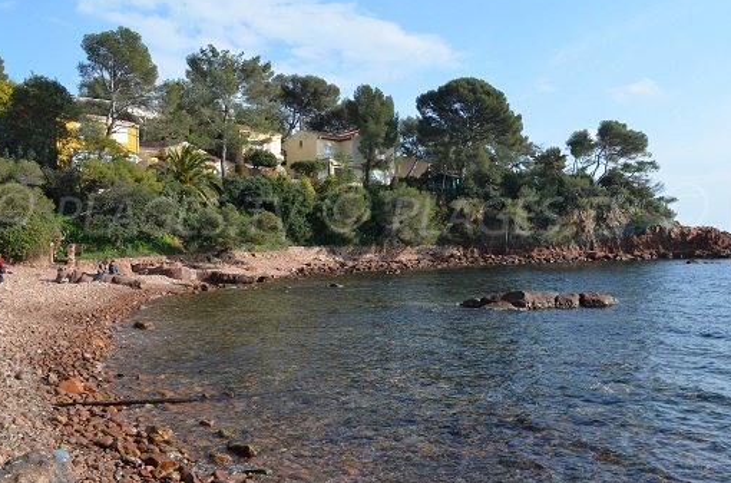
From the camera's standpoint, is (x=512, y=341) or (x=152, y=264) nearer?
(x=512, y=341)

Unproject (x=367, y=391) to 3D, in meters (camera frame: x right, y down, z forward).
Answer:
(0.06, 3.83, 15.27)

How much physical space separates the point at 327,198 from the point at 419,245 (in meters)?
11.5

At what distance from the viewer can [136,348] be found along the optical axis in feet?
66.9

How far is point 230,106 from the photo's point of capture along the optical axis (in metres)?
59.2

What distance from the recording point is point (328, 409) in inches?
546

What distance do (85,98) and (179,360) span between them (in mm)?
37733

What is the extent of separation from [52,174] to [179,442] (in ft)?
135

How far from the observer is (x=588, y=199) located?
71576 mm

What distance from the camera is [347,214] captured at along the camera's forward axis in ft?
195

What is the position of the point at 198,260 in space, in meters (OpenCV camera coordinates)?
(-13.21, 1.48, 48.14)

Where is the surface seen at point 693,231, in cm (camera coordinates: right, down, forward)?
(4330, -133, 7776)

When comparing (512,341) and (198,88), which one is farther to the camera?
(198,88)

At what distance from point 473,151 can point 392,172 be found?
38.1 feet

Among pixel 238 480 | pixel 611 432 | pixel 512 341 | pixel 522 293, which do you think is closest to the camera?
pixel 238 480

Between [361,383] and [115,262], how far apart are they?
103 feet

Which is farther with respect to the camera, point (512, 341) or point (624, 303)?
point (624, 303)

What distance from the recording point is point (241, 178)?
5844cm

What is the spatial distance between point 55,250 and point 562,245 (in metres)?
53.5

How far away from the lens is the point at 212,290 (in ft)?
129

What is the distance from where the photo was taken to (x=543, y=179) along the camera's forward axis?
72.8 m

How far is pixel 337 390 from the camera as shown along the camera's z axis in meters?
15.4

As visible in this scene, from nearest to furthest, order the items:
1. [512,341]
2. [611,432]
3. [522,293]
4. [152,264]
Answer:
[611,432] → [512,341] → [522,293] → [152,264]
